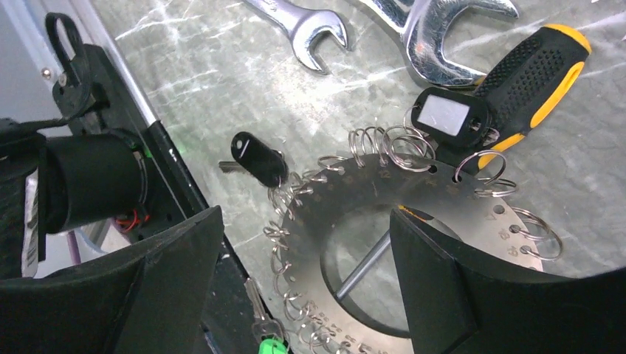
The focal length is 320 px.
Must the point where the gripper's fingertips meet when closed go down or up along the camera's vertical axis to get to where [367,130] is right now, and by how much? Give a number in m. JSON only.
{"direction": "up", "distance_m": 0.043}

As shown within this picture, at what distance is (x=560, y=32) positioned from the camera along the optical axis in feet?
0.410

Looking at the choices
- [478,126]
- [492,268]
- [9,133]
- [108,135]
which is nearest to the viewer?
[492,268]

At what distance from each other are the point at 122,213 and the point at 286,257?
0.137m

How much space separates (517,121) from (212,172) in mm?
188

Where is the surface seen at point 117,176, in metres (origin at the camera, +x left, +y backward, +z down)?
(0.138, -0.218, 0.001)

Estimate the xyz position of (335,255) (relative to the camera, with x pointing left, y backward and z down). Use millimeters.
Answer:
(-11, -203, 51)

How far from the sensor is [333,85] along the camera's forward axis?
0.185m

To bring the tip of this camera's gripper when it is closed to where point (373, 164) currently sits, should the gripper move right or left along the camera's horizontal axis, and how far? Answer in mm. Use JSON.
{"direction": "right", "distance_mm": 34}

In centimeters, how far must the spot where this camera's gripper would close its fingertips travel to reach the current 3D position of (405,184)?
5.2

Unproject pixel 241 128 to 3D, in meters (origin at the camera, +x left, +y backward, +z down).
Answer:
(0.052, -0.215, -0.031)

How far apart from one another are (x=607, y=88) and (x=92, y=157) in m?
0.282

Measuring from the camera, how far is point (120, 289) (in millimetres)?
70

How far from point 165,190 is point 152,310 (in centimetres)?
17.2

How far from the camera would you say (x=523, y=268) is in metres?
0.071

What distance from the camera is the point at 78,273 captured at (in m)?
0.075

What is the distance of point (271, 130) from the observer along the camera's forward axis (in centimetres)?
20.6

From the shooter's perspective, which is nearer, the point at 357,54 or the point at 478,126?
the point at 478,126

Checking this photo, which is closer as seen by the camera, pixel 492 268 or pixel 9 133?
pixel 492 268

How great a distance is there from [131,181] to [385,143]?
0.181m

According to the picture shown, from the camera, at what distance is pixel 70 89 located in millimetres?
243

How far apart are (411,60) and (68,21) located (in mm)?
220

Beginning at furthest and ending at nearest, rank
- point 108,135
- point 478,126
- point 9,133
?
point 108,135, point 9,133, point 478,126

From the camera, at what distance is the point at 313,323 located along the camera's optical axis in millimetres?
214

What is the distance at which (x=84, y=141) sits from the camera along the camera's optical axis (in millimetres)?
209

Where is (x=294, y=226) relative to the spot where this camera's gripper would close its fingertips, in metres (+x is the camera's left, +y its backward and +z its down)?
(0.009, -0.044, 0.012)

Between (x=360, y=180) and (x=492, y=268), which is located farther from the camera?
(x=360, y=180)
